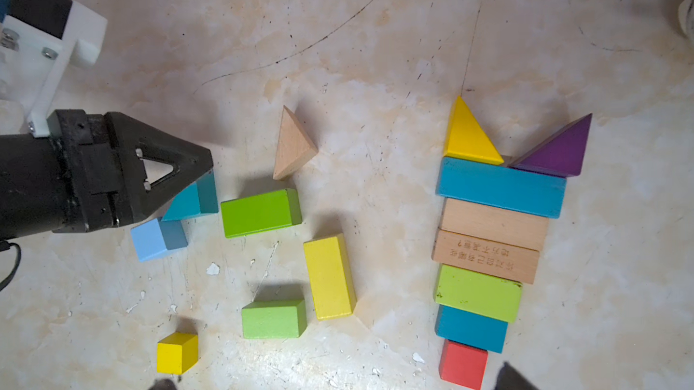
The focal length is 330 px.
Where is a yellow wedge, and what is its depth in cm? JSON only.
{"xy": [469, 137], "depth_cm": 24.1}
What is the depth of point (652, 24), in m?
0.25
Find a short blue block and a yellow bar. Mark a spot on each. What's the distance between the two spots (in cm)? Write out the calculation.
Short blue block: at (472, 329), depth ~ 25.5 cm
Yellow bar: at (329, 276), depth ~ 26.0 cm
Offset across the image ~ 11.9 cm
Depth offset = 26.0 - 25.5 = 0.5 cm
Total distance = sqrt(offset across the image**2 + depth offset**2) = sqrt(11.9**2 + 0.5**2) = 11.9 cm
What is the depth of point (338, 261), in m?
0.26
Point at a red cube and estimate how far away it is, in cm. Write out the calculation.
Location: (464, 363)
Edge pixels: (457, 384), (468, 346)
Size in pixels = sqrt((468 - 457)**2 + (384 - 346)**2) = 40 px
True size ~ 3.0 cm
Distance from the camera = focal length * true size / size in pixels = 330 * 3.0 / 40 = 24.8 cm
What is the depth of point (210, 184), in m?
0.30
